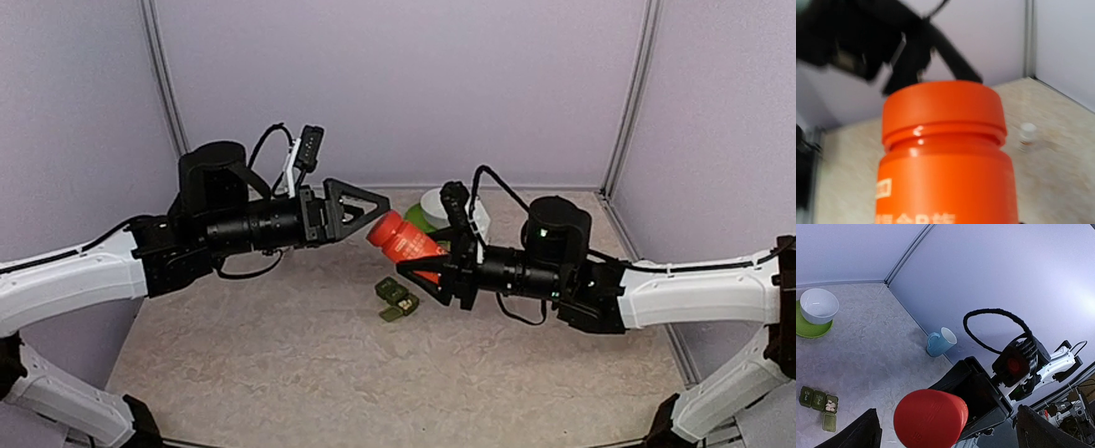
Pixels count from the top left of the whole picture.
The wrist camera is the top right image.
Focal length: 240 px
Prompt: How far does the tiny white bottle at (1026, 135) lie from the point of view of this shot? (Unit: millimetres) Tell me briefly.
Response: The depth of the tiny white bottle at (1026, 135) is 471 millimetres.

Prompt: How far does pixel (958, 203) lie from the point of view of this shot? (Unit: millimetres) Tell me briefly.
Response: The depth of pixel (958, 203) is 60 millimetres.

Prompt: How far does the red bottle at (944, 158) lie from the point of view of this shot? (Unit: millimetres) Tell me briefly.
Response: The depth of the red bottle at (944, 158) is 66 millimetres.

